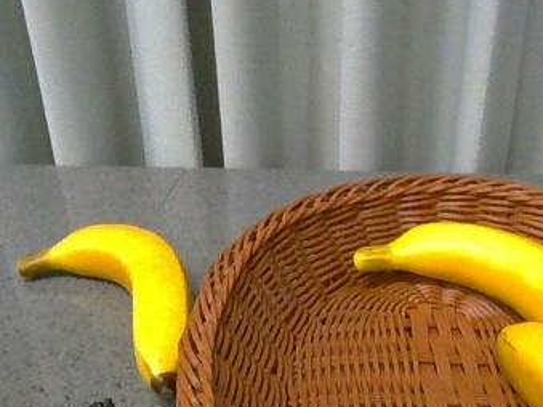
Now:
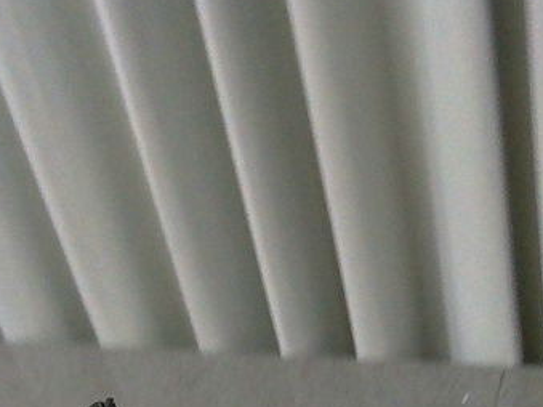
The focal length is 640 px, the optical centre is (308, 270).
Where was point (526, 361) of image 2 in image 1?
[205, 165]
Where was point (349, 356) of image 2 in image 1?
[48, 162]
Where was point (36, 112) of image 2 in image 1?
out of view
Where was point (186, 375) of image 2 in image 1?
out of view
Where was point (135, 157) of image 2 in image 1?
out of view
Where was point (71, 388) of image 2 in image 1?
out of view
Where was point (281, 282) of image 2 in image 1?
out of view
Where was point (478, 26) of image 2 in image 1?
out of view
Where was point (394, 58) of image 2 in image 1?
out of view
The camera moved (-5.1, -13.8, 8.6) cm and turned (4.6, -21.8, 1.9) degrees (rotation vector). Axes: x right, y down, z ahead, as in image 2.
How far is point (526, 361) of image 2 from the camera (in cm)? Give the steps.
In image 1: (205, 165)
Lens distortion: small
Without the rotation = (205, 165) rotated by (-4.6, 21.8, -1.9) degrees = (449, 216)
Parallax in y = 216 - 361 = -145 px
Pixels from centre = 216 - 270 = -54 px
Depth = (focal length * move down - pixels from centre * move ahead) / parallax = (640 * (-13.8) - (-54) * 8.6) / (-145) = (-8832 - (-464.4)) / (-145) = -8367.6 / (-145) = 57.7 cm
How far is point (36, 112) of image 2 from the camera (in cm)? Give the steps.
In image 1: out of view, so can't triangulate
Depth: about 64.8 cm
